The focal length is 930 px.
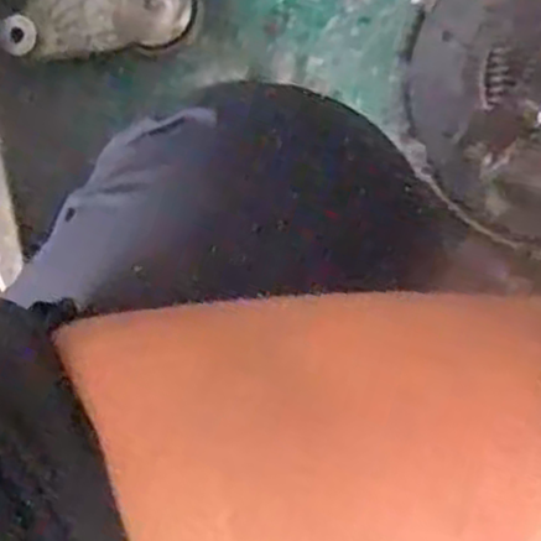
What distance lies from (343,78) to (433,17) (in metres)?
0.081

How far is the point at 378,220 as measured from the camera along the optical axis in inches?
9.71

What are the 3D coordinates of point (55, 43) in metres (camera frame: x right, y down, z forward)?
(-0.154, -0.162, 0.651)

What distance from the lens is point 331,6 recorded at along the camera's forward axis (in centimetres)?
69.9

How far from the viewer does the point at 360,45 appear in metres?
0.695

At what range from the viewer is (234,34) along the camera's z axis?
68.5 centimetres

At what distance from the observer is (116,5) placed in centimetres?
66.1

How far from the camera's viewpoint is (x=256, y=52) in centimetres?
68.8

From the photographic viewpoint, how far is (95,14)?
65.6cm

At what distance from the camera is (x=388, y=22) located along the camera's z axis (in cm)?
69.6

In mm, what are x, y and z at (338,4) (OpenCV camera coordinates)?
(52, -202, 699)

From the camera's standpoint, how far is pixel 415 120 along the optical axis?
2.153 feet

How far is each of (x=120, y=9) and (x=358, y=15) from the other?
0.179 metres

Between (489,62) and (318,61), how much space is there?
125 millimetres

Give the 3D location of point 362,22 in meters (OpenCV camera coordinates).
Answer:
(0.069, -0.186, 0.696)

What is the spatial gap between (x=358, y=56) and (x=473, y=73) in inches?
3.68

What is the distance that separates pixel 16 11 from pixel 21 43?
24mm

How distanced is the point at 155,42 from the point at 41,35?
82 millimetres
